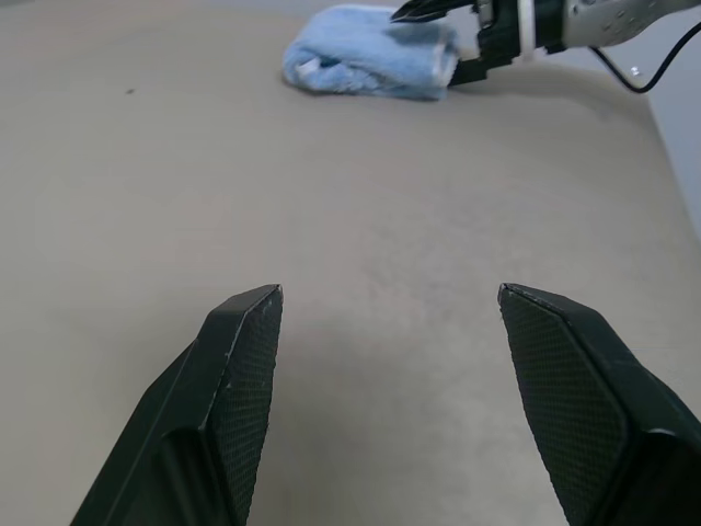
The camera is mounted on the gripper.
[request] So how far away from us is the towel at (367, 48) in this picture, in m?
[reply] The towel at (367, 48) sits about 0.358 m away.
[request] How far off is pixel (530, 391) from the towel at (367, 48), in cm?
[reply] Around 34.2 cm, point to point.
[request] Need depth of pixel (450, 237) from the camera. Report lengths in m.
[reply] It's about 0.243 m away.
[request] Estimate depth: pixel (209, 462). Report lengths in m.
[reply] Estimated at 0.061 m.
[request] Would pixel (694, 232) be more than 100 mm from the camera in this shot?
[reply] yes
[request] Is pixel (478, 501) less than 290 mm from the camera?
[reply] yes
